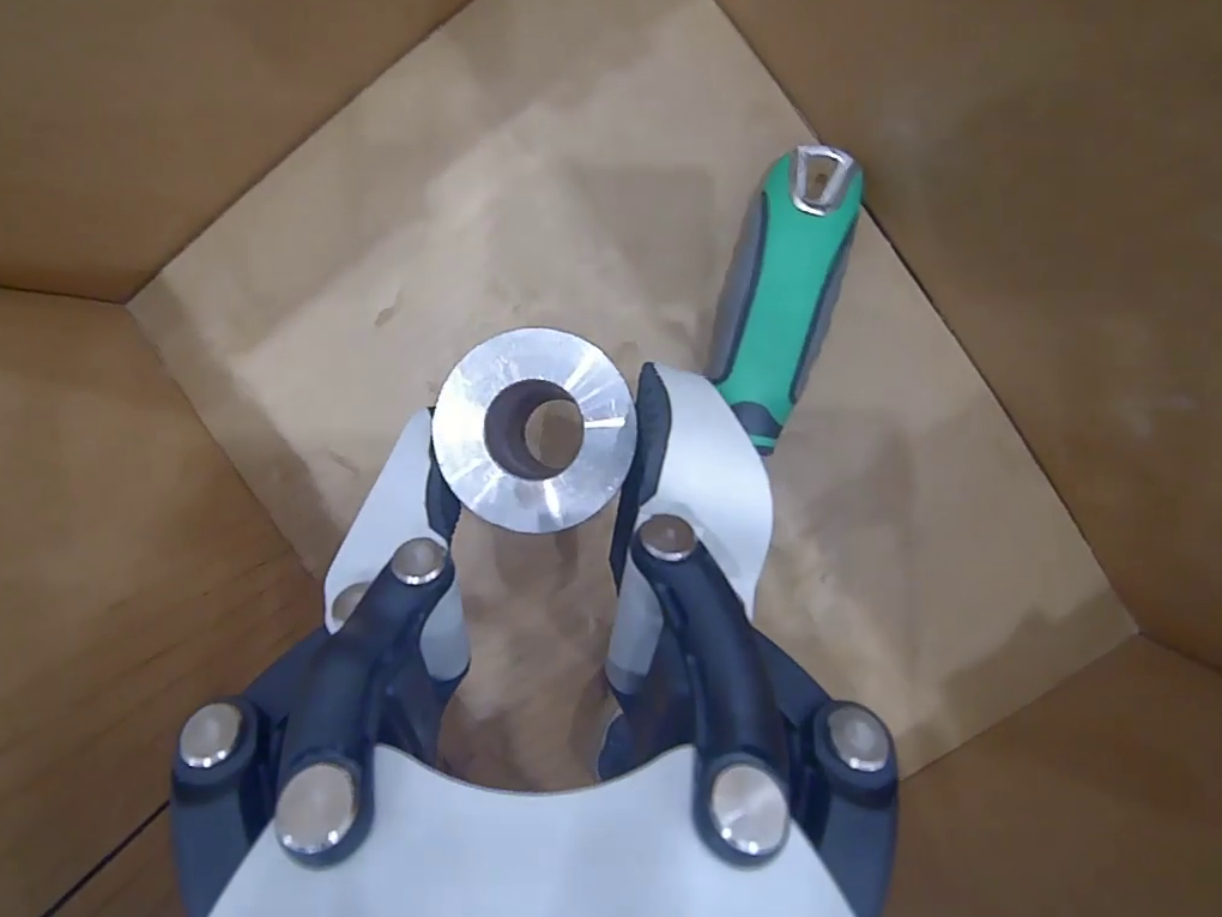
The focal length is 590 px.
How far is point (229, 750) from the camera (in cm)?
6.6
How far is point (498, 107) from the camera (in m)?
0.181
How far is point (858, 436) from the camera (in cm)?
17.9
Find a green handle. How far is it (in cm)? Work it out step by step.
Location: (803, 213)
Endpoints: (727, 279), (832, 312)
Apparent span = sqrt((832 - 727)^2 + (312 - 279)^2) = 110 px
Physical span ≈ 3.0 cm
Distance = focal length * physical span / apparent span = 590 * 3.0 / 110 = 16.1 cm
